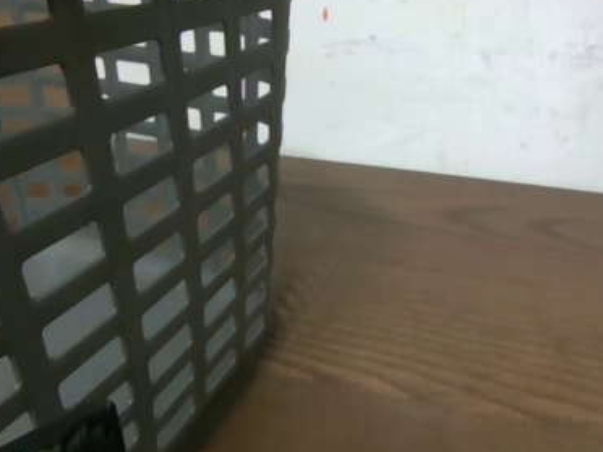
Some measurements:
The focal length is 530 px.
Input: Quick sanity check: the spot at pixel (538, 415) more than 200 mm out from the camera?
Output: Yep.
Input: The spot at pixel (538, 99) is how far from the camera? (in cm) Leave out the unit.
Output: 53.8
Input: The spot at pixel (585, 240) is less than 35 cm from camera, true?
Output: Nope.
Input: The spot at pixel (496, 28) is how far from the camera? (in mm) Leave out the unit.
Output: 523
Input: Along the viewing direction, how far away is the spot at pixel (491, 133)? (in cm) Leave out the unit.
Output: 57.1
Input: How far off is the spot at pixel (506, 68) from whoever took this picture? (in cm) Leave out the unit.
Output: 53.6
